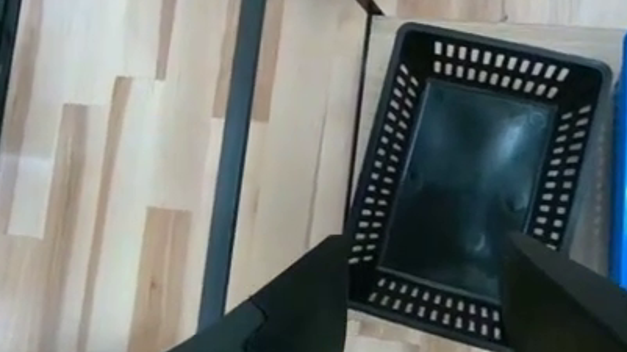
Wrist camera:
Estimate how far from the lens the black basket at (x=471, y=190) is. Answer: 30.7 cm from the camera.
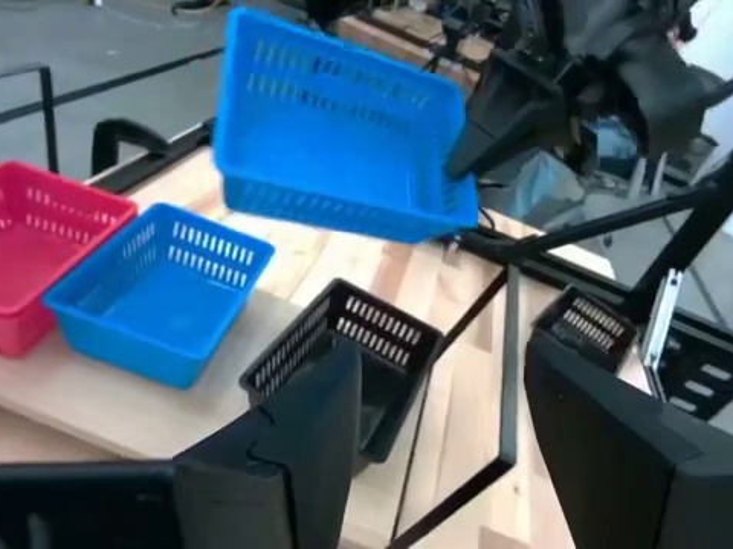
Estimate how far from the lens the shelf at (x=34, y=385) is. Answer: 34.6 cm from the camera.
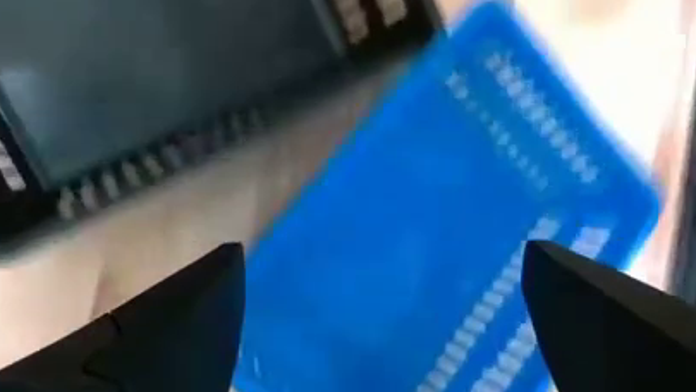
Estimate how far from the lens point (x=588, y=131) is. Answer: 21.3 cm from the camera.
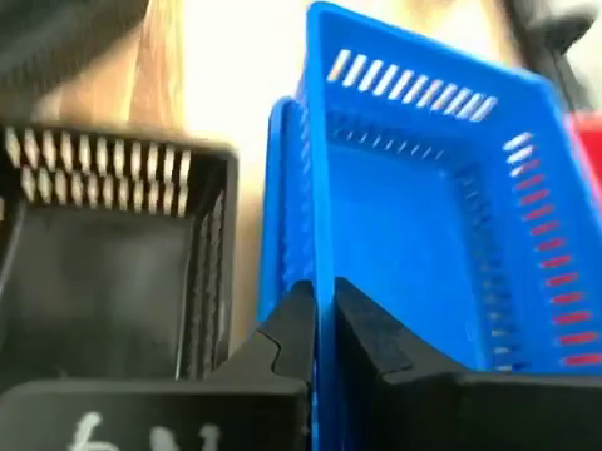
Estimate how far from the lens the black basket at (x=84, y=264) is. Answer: 20.1 cm from the camera.
